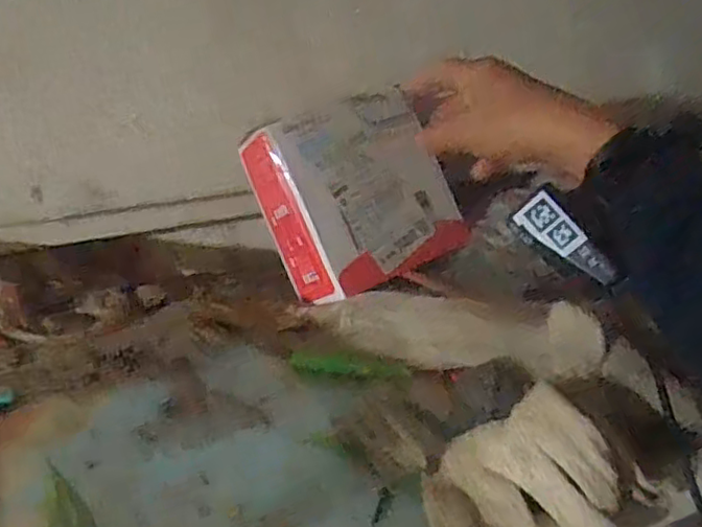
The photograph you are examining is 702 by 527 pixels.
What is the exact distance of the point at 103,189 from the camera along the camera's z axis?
0.60 m

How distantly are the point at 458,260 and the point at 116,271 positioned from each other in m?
0.31

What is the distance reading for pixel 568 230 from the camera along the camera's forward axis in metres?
0.38

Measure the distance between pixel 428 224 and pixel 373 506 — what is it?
11.48 inches

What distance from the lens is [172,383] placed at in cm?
50.0

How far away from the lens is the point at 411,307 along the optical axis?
54.1 cm

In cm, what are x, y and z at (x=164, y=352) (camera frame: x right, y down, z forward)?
(-14.8, 7.1, 53.2)

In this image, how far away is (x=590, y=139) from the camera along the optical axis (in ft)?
1.30

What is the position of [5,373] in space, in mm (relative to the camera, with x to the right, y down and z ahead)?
(-258, 82, 498)

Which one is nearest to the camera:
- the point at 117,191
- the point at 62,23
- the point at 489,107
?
the point at 489,107

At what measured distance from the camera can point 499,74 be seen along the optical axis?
448 millimetres

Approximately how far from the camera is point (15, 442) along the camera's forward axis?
43.8 cm

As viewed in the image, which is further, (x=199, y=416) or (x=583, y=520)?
(x=199, y=416)

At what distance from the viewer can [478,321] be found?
1.654 ft

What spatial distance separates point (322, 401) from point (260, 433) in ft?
0.17

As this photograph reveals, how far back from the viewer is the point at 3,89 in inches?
21.66

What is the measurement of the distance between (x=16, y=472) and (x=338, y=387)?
21.8 centimetres

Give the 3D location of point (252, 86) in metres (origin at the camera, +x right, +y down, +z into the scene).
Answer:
(-0.094, -0.169, 0.641)

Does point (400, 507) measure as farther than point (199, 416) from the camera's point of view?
No

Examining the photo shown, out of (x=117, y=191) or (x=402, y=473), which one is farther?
(x=117, y=191)

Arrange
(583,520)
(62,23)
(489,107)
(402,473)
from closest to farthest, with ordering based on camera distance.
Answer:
(583,520), (402,473), (489,107), (62,23)

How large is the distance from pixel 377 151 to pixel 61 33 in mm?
282

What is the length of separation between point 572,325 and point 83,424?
1.092 feet
